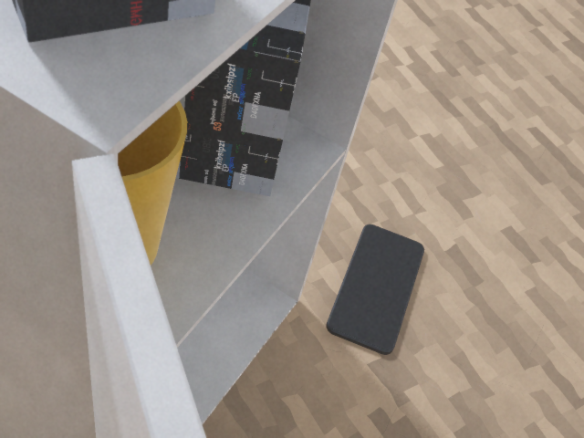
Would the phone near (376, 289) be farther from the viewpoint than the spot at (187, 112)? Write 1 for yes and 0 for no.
1
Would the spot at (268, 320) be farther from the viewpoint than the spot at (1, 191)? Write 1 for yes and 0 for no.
1
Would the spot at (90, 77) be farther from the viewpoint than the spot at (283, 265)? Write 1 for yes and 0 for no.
0
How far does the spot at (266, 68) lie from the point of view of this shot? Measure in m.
0.458 m or so.
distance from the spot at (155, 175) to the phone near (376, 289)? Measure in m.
~0.417 m
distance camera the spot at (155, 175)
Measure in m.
It's roughly 0.404 m from the lens.
